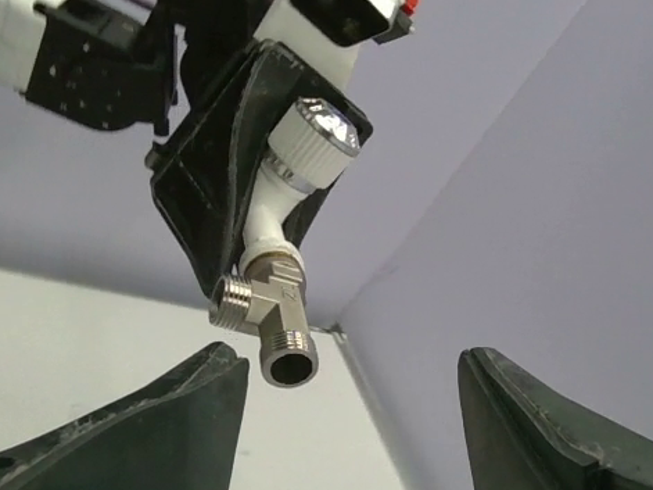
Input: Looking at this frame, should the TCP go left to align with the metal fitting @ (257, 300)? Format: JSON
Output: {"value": true}
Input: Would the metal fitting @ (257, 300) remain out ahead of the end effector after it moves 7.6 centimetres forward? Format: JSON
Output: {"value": false}
